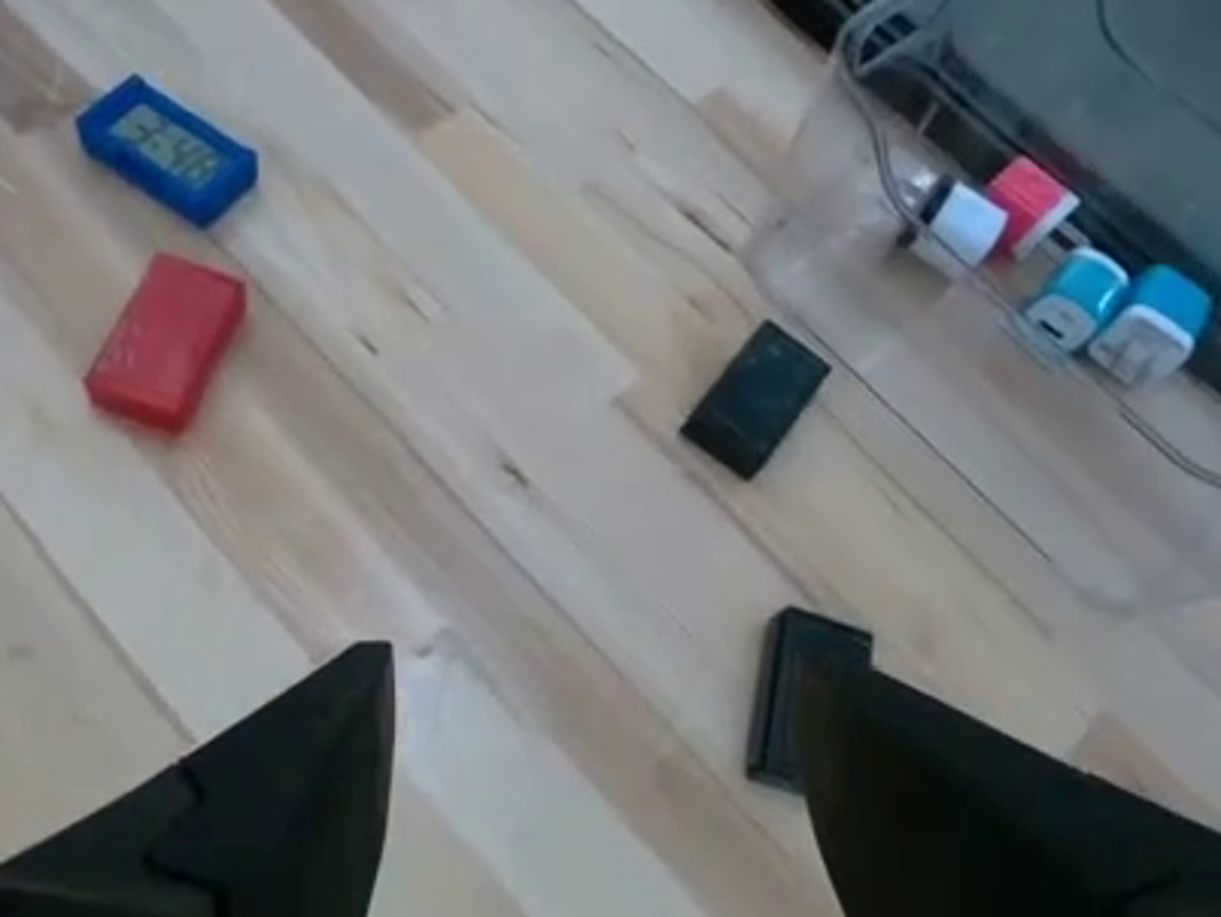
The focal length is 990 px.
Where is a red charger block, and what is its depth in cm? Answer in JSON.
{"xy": [183, 314], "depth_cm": 35.4}
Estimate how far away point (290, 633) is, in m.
0.332
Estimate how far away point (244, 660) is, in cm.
32.5
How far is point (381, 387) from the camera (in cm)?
37.7
